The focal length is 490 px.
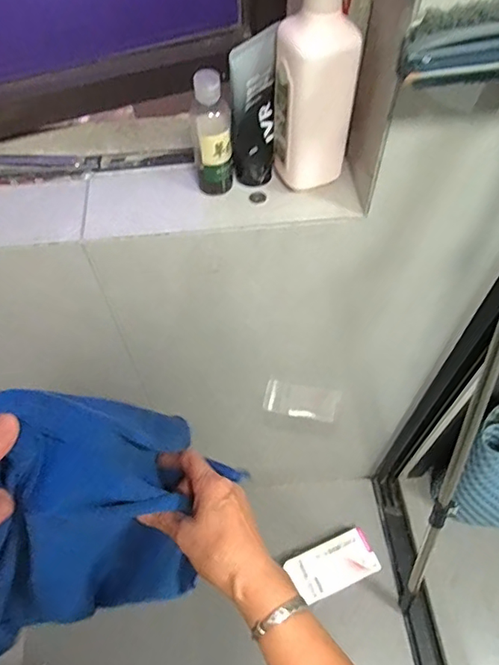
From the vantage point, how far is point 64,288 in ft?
2.013

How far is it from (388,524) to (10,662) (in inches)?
37.01

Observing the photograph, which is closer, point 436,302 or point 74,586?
point 74,586

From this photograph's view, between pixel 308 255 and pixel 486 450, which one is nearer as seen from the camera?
pixel 308 255

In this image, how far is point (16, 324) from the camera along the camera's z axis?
63.0cm

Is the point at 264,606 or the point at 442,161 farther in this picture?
the point at 442,161

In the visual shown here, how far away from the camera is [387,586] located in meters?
1.165

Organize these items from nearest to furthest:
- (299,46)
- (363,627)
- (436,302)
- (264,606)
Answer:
(264,606), (299,46), (436,302), (363,627)

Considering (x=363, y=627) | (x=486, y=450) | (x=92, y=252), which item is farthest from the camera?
(x=363, y=627)

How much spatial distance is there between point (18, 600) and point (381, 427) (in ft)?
3.320

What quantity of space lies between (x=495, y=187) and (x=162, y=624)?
3.654 ft

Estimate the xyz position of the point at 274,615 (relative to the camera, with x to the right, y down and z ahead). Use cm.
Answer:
(1.8, 20.0, 34.9)

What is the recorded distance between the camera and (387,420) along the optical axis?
1.305 metres

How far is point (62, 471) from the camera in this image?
0.312 metres

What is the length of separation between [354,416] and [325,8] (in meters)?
1.083

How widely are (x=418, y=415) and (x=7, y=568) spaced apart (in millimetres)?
770

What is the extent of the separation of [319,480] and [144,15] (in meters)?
1.122

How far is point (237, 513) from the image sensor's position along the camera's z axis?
0.395 metres

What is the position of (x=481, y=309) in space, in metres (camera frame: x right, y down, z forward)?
(0.323, -0.032, 0.688)

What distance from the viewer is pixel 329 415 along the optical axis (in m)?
1.352

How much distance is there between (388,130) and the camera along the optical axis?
0.438 meters

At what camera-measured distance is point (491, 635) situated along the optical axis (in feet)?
3.734

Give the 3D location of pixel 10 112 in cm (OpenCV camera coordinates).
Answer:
(-29.2, -26.8, 60.2)
